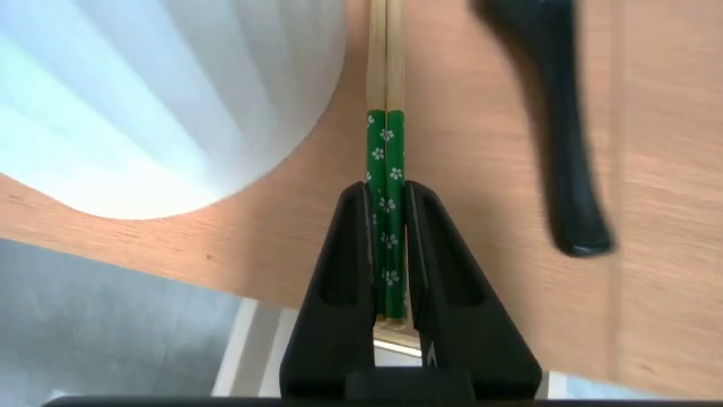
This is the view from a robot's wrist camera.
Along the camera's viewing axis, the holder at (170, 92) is 101 millimeters out.
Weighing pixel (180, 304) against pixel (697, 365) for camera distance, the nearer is pixel (697, 365).
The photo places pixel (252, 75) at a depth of 119 millimeters.
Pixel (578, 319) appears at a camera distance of 153 millimeters.
